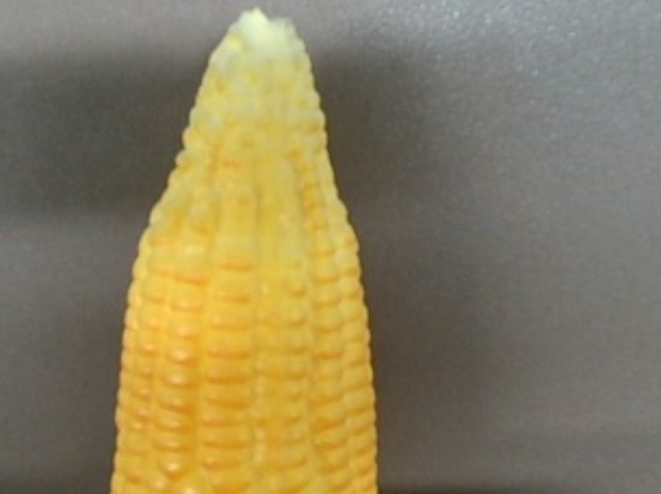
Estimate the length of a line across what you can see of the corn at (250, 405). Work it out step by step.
Actual span ≈ 4.3 cm
Opposite edges: (118, 402), (375, 408)
Apparent span = √((375 - 118)² + (408 - 402)²) = 257 px
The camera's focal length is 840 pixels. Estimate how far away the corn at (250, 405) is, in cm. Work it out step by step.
Distance = focal length · actual span / apparent span = 840 · 4.3 / 257 = 14.1 cm
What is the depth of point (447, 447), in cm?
16.4
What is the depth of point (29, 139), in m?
0.153
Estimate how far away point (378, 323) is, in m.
0.158
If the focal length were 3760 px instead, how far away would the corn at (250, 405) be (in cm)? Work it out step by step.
Distance = focal length · actual span / apparent span = 3760 · 4.3 / 257 = 62.9 cm
